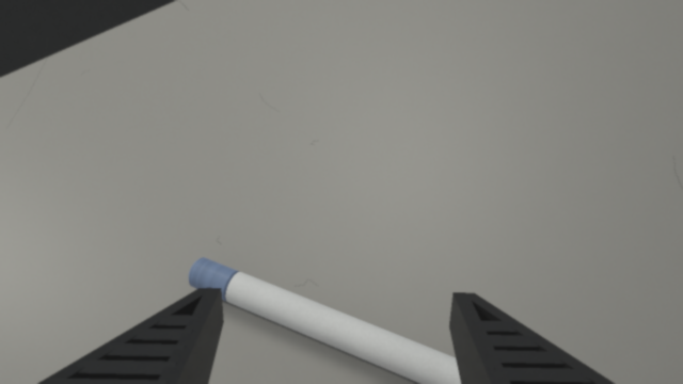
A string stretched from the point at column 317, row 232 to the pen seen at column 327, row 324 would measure 35 mm.
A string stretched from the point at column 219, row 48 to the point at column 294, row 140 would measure 57 mm.
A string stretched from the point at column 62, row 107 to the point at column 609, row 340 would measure 213 mm.
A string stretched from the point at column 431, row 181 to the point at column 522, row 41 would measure 68 mm.
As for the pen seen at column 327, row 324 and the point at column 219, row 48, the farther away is the point at column 219, row 48.
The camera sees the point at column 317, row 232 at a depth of 191 mm.
